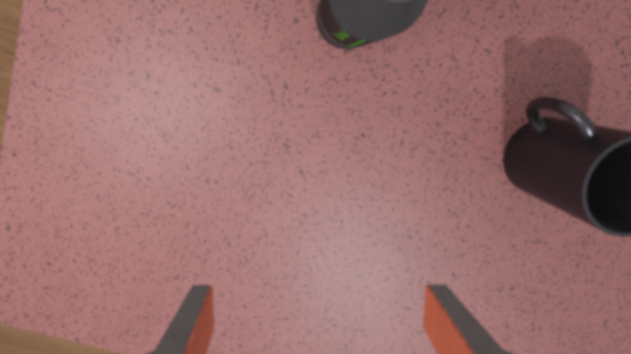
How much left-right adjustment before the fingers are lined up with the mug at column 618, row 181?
I'd say 27.5 cm to the right.
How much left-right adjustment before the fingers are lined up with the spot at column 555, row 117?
I'd say 24.8 cm to the right.
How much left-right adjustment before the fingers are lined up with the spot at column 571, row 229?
I'd say 28.3 cm to the right.
